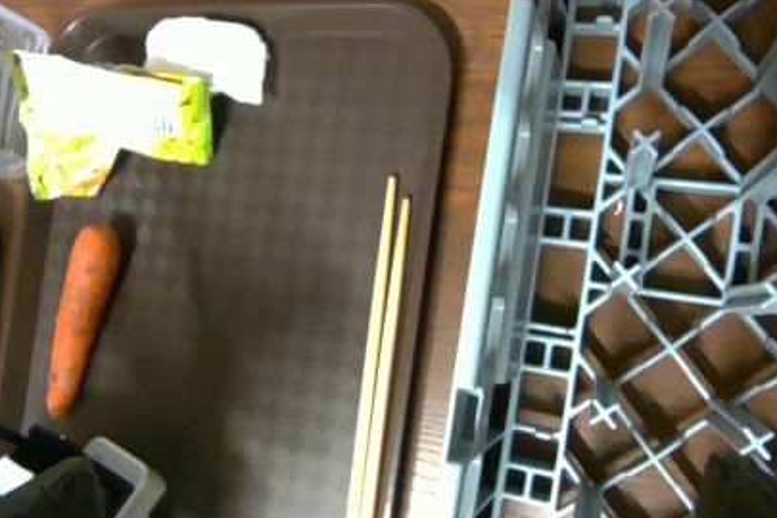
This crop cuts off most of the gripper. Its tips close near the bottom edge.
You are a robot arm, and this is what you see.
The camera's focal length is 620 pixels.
Looking at this frame, how far are the fingertips from the carrot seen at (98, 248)? (Unit: centimeters) Answer in a sentence.
From the end effector fingertips to the carrot it is 37.1 cm.
